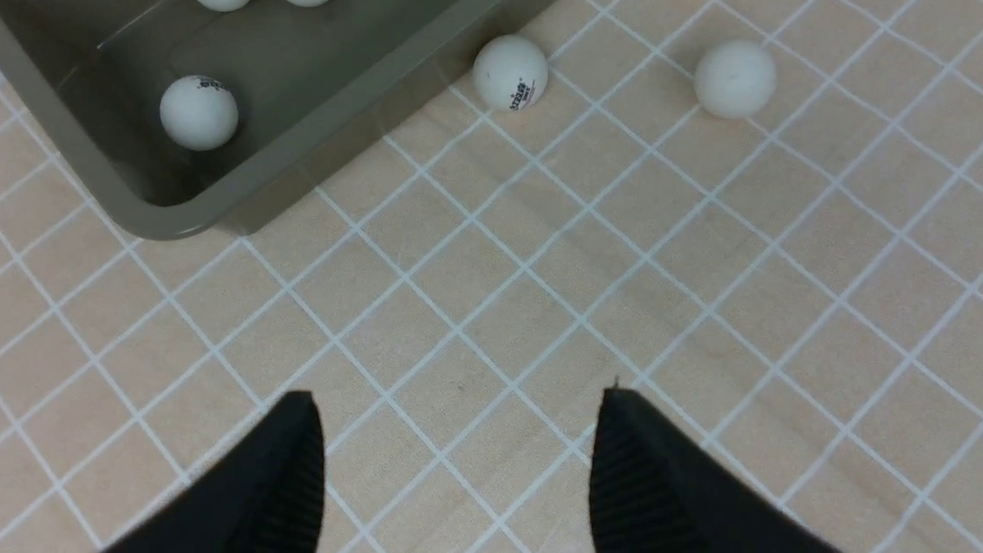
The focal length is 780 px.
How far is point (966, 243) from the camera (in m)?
0.387
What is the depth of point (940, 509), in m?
0.344
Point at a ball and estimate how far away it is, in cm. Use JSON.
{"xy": [734, 74], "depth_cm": 39.2}
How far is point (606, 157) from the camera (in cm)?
42.1
